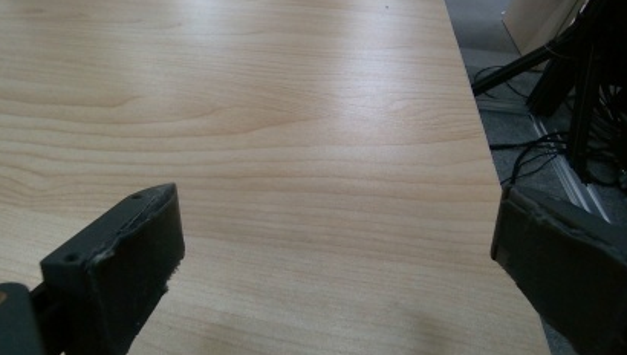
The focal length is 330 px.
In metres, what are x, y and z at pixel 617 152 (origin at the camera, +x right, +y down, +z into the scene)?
(1.101, -0.092, 1.210)

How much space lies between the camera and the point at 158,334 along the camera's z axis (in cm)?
10.8

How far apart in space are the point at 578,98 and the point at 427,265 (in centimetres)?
146.6

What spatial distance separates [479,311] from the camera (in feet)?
0.39

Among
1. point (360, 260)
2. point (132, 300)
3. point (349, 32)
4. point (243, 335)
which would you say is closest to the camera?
point (132, 300)

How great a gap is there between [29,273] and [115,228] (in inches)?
3.43

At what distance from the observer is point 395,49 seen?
0.809 feet

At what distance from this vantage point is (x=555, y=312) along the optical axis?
7.1cm

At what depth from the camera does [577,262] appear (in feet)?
0.21

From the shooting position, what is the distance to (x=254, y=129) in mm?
180

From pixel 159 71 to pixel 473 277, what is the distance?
213 millimetres

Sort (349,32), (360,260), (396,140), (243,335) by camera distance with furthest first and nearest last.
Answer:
(349,32) → (396,140) → (360,260) → (243,335)

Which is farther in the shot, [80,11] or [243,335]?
[80,11]

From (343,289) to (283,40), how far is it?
19.5cm

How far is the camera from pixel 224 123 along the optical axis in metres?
0.18

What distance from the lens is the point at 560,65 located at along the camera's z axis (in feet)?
4.37

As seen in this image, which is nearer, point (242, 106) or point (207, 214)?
point (207, 214)

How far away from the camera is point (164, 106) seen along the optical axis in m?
0.19

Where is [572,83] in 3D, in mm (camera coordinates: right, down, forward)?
(1062, -386, 1363)

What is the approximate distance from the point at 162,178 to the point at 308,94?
0.322 ft

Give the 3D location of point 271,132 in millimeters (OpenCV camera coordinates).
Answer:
(-23, -24, 179)

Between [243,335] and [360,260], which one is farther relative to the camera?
[360,260]

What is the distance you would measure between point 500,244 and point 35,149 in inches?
8.06
